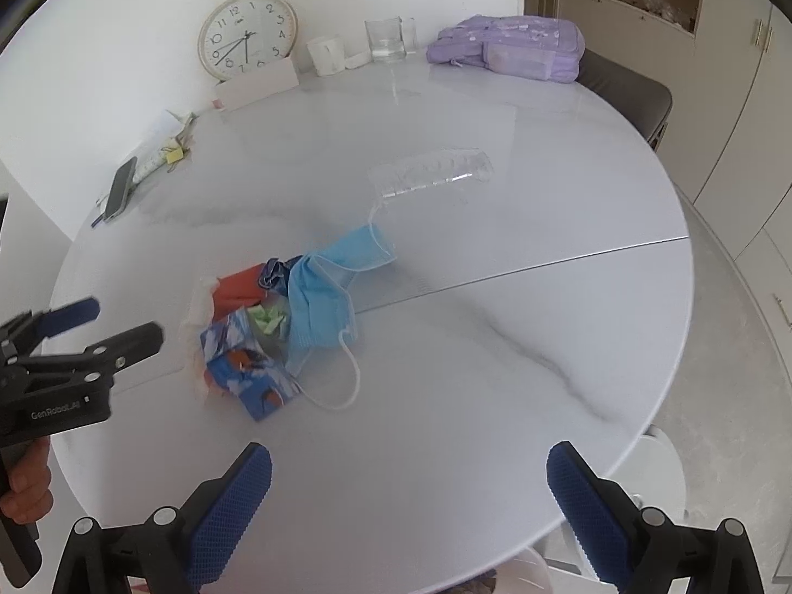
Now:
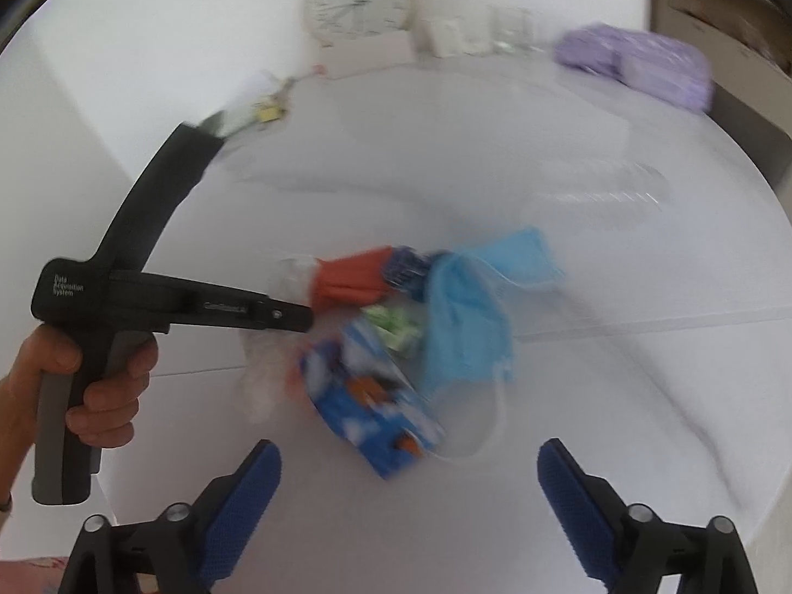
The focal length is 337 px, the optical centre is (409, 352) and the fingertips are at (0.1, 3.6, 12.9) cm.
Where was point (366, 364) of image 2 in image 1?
[240, 344]
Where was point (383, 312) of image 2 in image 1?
[261, 309]
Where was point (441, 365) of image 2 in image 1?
[299, 338]
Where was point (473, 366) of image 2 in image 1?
[322, 335]
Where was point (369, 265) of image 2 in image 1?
[249, 277]
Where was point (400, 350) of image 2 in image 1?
[271, 333]
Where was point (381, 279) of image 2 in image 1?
[257, 285]
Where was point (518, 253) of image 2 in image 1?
[353, 246]
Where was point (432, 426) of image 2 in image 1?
[289, 383]
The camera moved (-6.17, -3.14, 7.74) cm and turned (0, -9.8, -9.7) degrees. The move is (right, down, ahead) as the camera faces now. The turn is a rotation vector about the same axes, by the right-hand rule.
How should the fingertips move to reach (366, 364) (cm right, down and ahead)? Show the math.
In image 1: (240, 344)
Lens distortion: too large to triangulate
Depth by eye ~ 18.5 cm
Right of the camera = (x - centre x) * depth / focal length = (366 - 409) * 18.5 / 337 = -2.4 cm
Down from the camera = (y - centre y) * depth / focal length = (364 - 352) * 18.5 / 337 = 0.7 cm
Offset = (right, down, depth) - fingertips = (-2.4, 0.7, 18.5) - (0.1, 3.6, 12.9) = (-2.5, -2.9, 5.6) cm
Between the fingers? no
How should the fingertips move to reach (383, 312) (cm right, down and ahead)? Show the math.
In image 1: (261, 309)
Lens distortion: too large to triangulate
Depth by eye ~ 23.3 cm
Right of the camera = (x - centre x) * depth / focal length = (383 - 409) * 23.3 / 337 = -1.8 cm
Down from the camera = (y - centre y) * depth / focal length = (312 - 352) * 23.3 / 337 = -2.8 cm
Offset = (right, down, depth) - fingertips = (-1.8, -2.8, 23.3) - (0.1, 3.6, 12.9) = (-1.9, -6.4, 10.4) cm
Between the fingers? no
